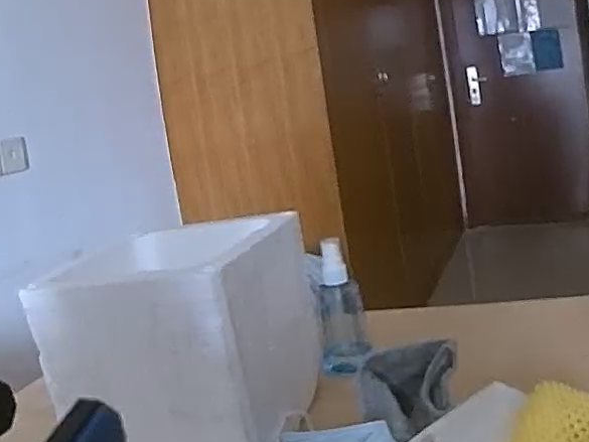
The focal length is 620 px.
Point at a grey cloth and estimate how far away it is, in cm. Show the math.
Pixel: (410, 374)
Edge pixels: (355, 392), (449, 392)
Apparent size = 449 - 355 = 94 px
True size: about 6.6 cm
Depth = focal length * true size / apparent size = 620 * 6.6 / 94 = 43.5 cm
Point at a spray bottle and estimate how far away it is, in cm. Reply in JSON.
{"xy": [339, 304], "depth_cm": 56.1}
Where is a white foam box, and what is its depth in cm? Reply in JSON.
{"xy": [177, 348], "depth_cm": 37.4}
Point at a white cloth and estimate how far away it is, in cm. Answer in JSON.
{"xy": [459, 439], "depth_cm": 34.9}
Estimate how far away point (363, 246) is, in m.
2.095
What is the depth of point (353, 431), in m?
0.379
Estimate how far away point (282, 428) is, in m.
0.427
